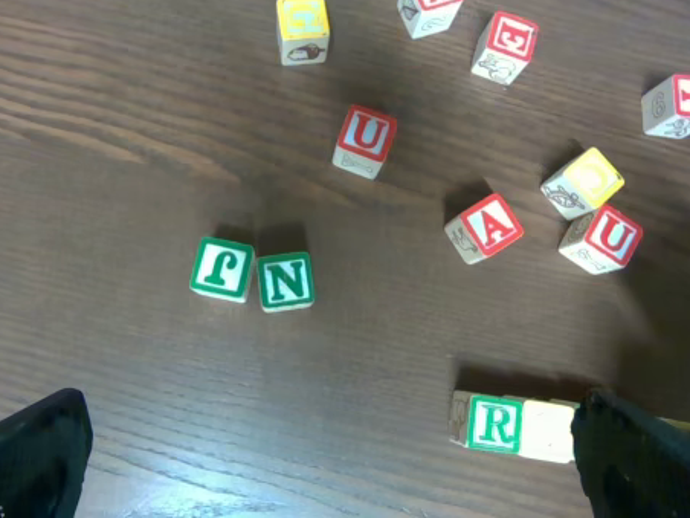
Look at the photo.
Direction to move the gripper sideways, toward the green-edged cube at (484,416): right.
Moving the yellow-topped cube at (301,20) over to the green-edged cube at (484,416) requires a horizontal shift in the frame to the right.
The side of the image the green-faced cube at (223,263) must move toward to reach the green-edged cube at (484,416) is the right.
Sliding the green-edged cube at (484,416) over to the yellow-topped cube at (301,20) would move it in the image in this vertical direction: up.
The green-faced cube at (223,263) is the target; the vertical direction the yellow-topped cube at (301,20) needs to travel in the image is down.
